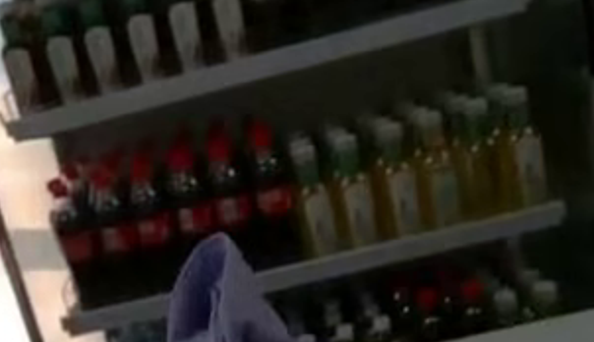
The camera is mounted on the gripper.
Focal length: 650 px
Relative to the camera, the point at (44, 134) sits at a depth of 1.076 m.
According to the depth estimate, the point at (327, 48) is 1.087 m from the camera.
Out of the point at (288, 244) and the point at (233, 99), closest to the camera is the point at (288, 244).
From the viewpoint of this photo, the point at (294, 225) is 1.154 m away.
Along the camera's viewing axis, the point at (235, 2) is 1.099 m out.
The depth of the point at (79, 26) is 1.091 m.
